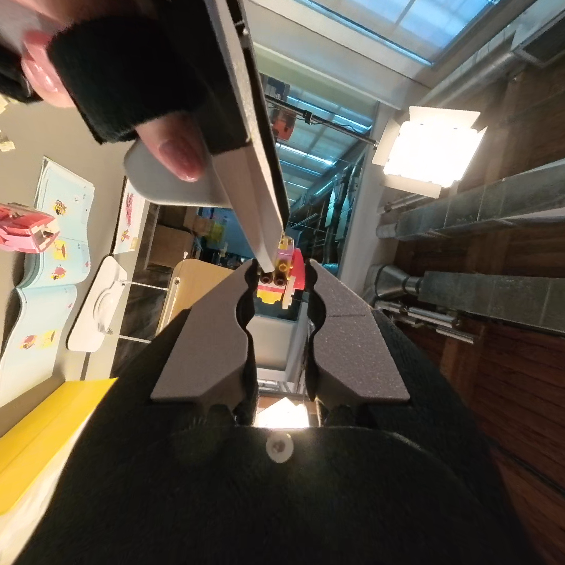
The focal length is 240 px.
Q1. Which one is more distant from the lens: the surface at (559, 258) or the surface at (375, 333)?
A1. The surface at (559, 258)

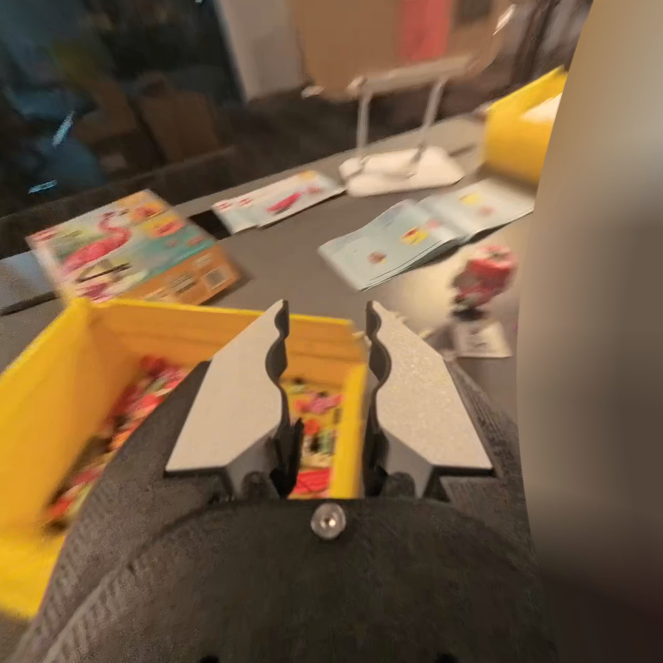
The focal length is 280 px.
Q2. Which one is more distant from the lens: the surface at (279, 165) or the surface at (30, 369)?
A2. The surface at (279, 165)

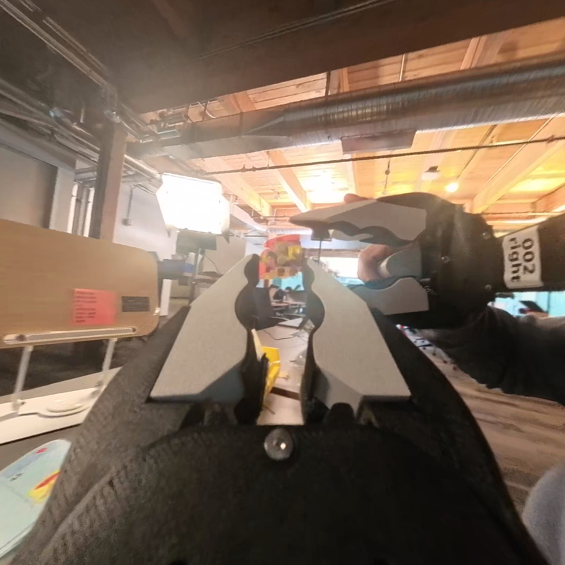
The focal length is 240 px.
Q3. Which one is more distant from the lens: the surface at (322, 357) or the surface at (560, 36)?
A3. The surface at (560, 36)

